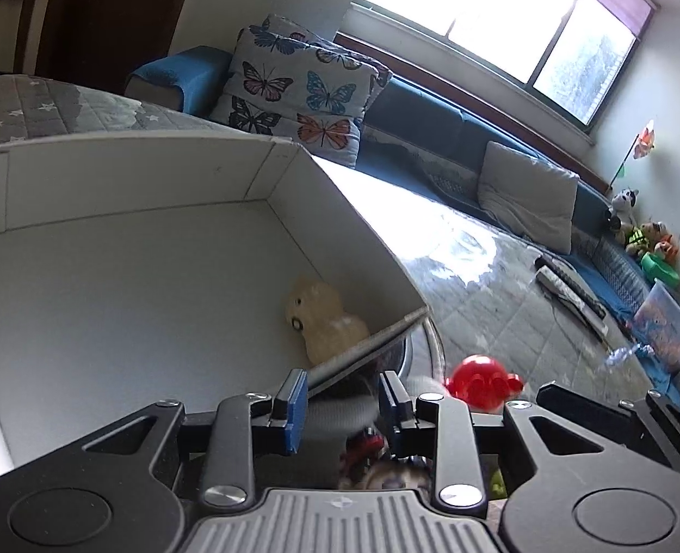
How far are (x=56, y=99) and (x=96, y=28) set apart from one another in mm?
1979

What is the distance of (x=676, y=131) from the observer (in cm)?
183.3

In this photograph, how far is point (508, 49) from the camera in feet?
7.879

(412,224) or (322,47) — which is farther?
(322,47)

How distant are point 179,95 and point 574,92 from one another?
2818mm

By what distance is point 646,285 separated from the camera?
171.1 centimetres

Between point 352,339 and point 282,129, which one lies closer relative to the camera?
point 352,339

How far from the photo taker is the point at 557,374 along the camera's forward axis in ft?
1.370

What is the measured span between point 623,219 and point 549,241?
715mm

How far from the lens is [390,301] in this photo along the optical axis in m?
0.308

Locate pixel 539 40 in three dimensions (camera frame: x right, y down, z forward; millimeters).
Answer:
(1429, -1709, 2336)

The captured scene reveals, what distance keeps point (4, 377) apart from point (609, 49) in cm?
356.4

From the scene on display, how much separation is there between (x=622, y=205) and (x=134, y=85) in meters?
2.624

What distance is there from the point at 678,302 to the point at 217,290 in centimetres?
228.5

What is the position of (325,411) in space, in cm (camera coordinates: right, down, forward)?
(-0.8, 7.4, 21.7)

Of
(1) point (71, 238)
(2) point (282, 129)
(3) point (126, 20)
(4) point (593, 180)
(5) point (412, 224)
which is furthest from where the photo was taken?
(4) point (593, 180)

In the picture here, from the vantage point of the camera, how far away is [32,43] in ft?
5.059

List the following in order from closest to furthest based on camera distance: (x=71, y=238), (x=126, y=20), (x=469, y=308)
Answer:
1. (x=71, y=238)
2. (x=469, y=308)
3. (x=126, y=20)

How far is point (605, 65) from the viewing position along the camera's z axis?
7.720ft

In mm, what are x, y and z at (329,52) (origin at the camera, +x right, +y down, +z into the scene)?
(-46, -929, 1519)

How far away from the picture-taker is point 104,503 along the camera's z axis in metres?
0.051

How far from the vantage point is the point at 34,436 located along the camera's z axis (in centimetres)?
14.7

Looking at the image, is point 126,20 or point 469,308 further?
point 126,20
